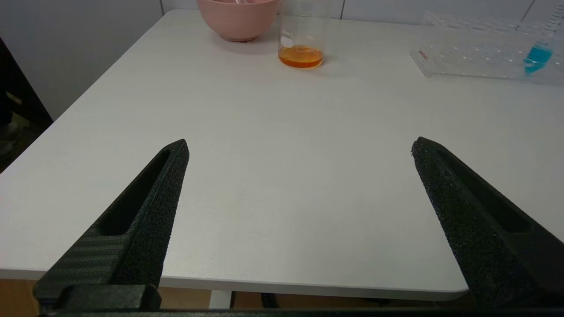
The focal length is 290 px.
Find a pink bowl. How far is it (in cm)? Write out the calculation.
Pixel: (239, 21)
Edge pixels: (204, 20), (273, 20)
Size in the image = 273 − 204 = 69 px
True size ≈ 11.8 cm
Distance from the camera = focal length × true size ÷ size in the image = 290 × 11.8 ÷ 69 = 49.6 cm
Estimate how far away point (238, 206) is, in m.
0.256
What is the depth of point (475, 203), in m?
0.082
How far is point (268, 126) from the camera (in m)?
0.342
